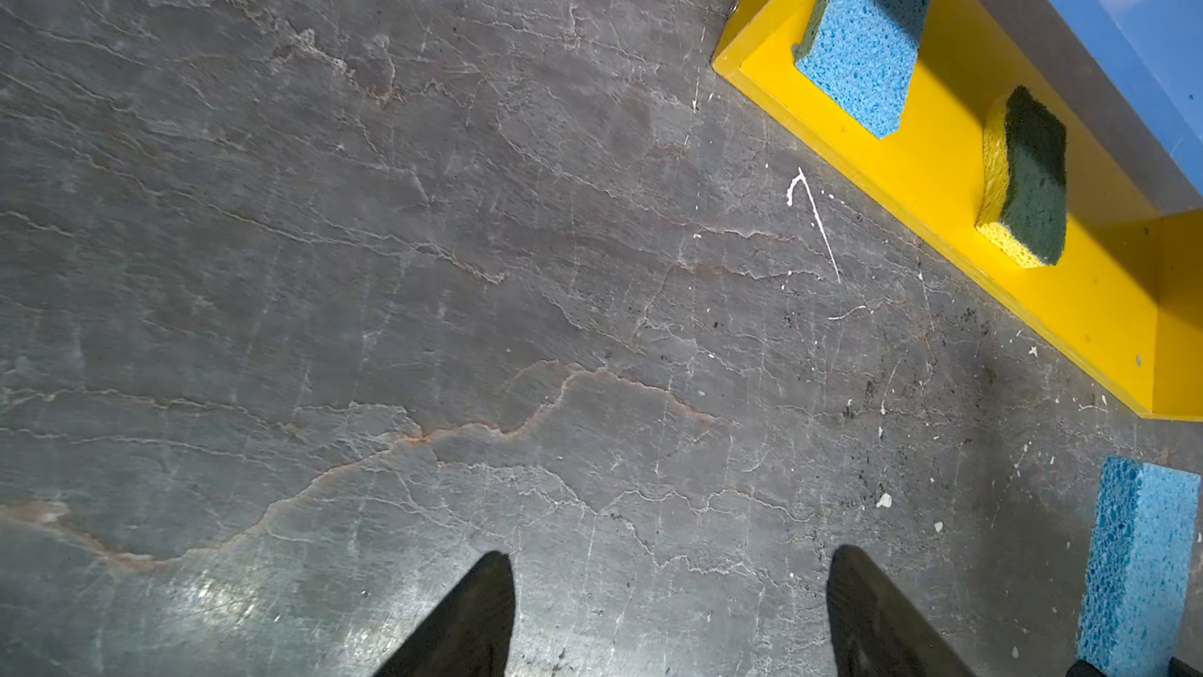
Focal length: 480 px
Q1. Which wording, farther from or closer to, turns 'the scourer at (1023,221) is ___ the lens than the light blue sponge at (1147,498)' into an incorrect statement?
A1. closer to

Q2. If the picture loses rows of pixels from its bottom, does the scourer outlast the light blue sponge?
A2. yes

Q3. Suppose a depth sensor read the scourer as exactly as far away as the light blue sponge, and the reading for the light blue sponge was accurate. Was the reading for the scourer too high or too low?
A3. too low

